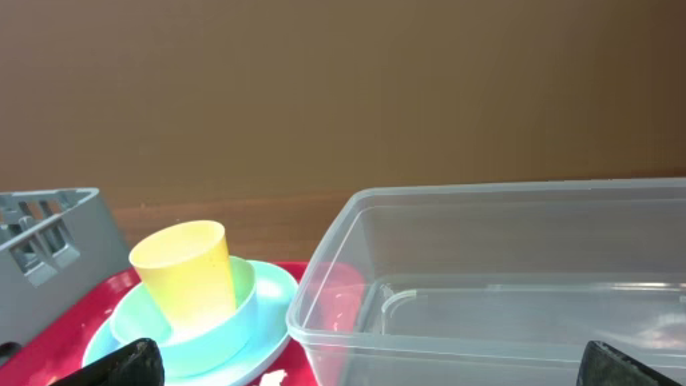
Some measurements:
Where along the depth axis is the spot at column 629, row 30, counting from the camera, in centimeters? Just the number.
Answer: 48.1
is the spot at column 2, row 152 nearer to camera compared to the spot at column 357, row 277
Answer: no
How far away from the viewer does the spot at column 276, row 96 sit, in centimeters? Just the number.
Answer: 60.3
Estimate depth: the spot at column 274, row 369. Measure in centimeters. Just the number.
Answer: 34.4
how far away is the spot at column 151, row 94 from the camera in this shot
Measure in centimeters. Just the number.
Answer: 64.0
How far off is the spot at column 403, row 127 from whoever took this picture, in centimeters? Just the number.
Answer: 58.6
